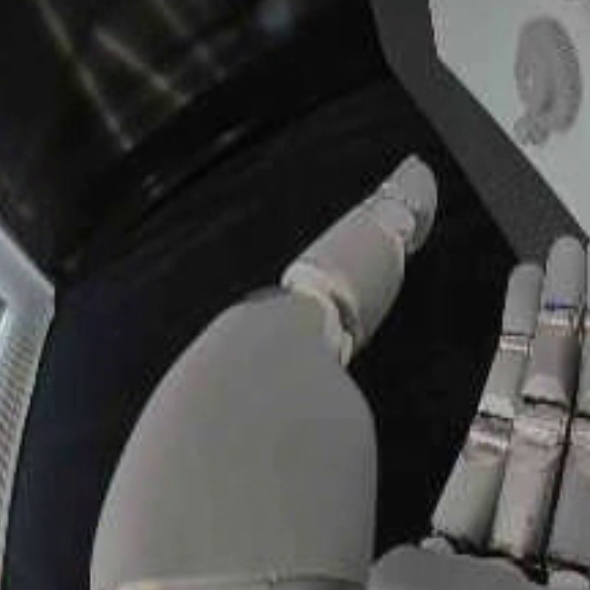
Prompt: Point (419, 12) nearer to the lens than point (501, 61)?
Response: no

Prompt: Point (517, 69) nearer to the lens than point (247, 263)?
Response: yes

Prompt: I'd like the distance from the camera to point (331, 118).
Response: 1.63 m

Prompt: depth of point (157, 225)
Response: 1.62 m

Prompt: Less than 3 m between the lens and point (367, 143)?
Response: yes

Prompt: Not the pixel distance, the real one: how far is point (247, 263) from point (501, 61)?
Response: 1.13 m

